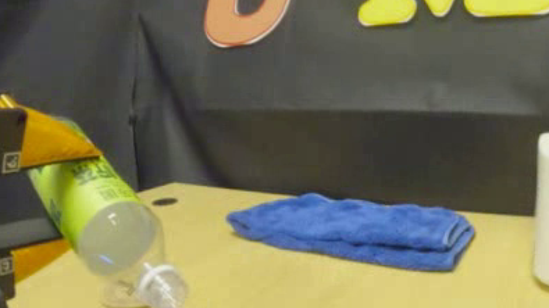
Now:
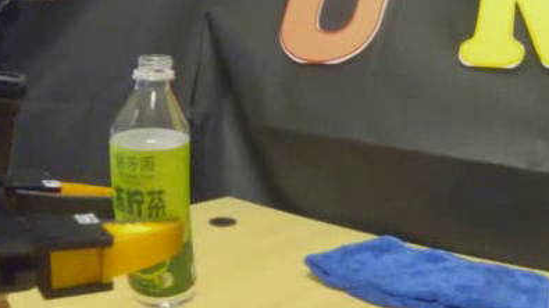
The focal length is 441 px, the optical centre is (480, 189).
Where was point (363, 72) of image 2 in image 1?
[278, 47]
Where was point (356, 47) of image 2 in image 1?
[270, 25]
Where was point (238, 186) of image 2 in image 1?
[182, 172]
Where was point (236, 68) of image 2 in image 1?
[169, 62]
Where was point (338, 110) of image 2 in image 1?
[259, 85]
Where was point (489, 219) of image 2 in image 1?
[401, 167]
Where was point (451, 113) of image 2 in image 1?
[354, 71]
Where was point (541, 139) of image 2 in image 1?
[436, 84]
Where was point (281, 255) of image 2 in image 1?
[212, 221]
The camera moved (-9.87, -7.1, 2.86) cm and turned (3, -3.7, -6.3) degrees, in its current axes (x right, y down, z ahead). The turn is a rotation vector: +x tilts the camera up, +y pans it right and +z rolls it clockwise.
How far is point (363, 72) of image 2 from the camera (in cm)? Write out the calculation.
Match in image 1: (278, 47)
Lens distortion: too large to triangulate
Depth by eye ≈ 77.9 cm
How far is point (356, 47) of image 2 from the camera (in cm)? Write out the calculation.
Match in image 1: (270, 25)
Lens distortion: too large to triangulate
Depth by eye ≈ 78.3 cm
